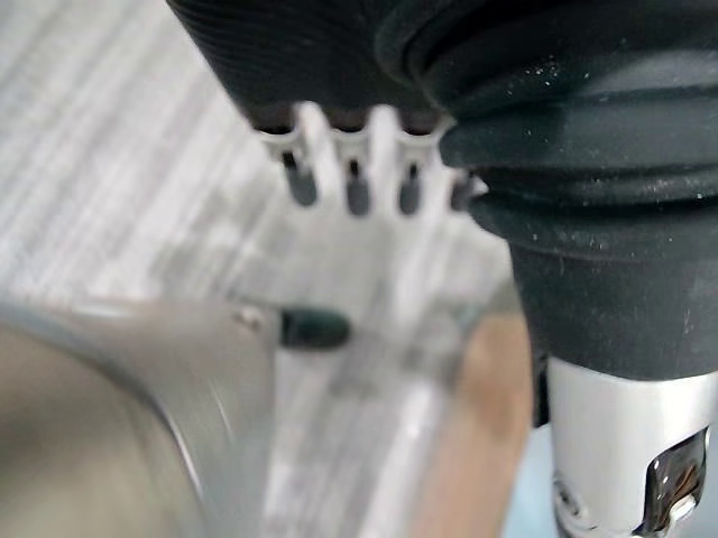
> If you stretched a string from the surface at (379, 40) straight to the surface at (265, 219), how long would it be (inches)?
18.4
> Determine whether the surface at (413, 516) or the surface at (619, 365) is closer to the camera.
surface at (619, 365)
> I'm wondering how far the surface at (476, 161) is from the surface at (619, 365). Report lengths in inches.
1.8
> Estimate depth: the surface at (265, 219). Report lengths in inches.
19.7
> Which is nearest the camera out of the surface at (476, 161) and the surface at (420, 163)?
surface at (476, 161)
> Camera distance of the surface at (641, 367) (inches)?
2.5
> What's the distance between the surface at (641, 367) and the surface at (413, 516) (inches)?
21.9
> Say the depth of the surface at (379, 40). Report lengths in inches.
2.5
